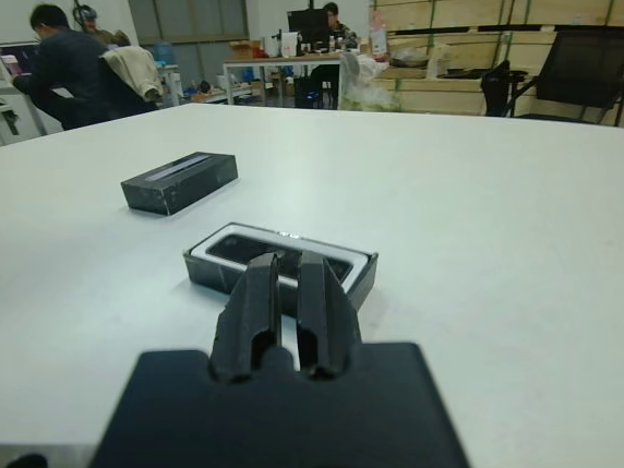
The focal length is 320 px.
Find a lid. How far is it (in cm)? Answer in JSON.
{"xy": [180, 180], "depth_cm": 29.9}
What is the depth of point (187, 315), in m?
0.179
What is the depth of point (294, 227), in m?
0.264
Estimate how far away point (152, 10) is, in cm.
359.3
